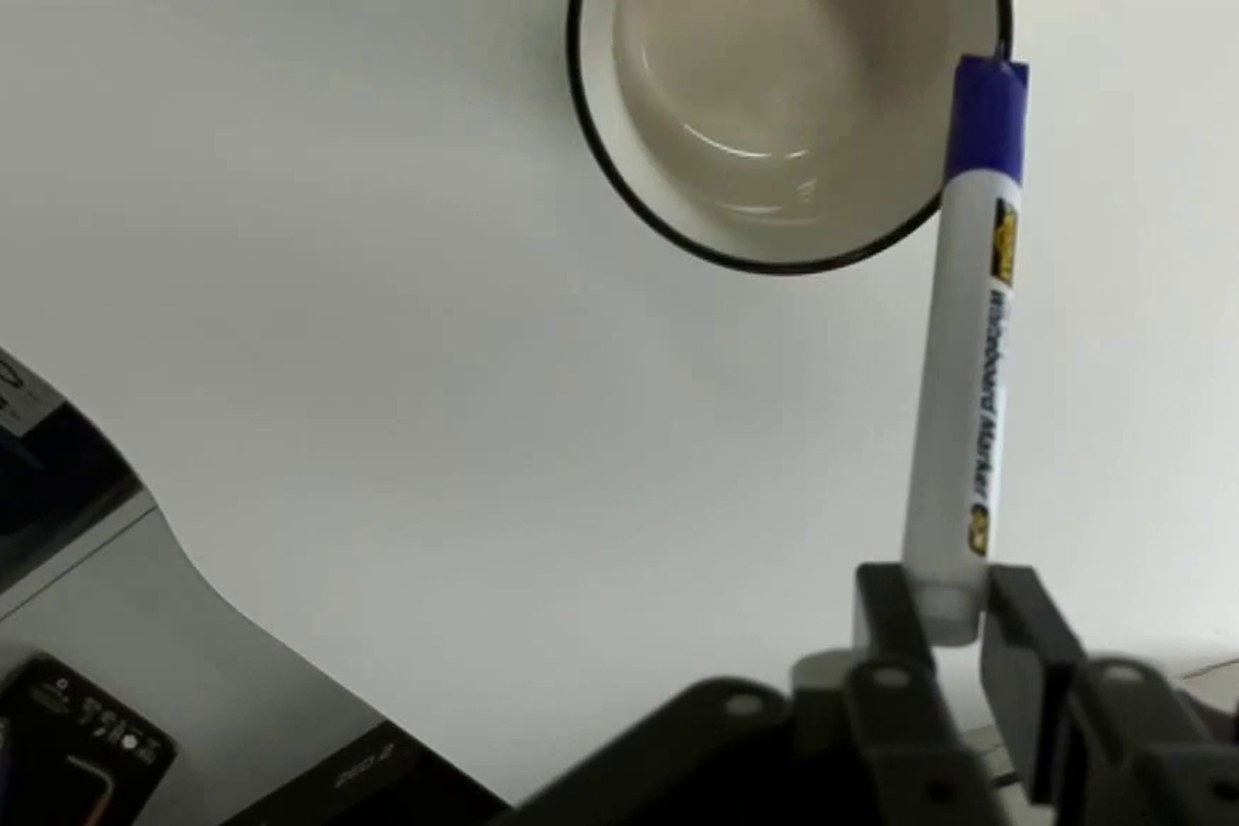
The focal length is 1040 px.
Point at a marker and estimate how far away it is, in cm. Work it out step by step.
Location: (966, 370)
Edges: (926, 346), (1004, 355)
Size in pixels = sqrt((1004 - 926)^2 + (355 - 346)^2) = 79 px
Physical size ≈ 1.3 cm
Depth = focal length * physical size / size in pixels = 1040 * 1.3 / 79 = 17.1 cm
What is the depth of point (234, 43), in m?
0.293
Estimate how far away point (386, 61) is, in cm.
29.9
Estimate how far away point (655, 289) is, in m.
0.342
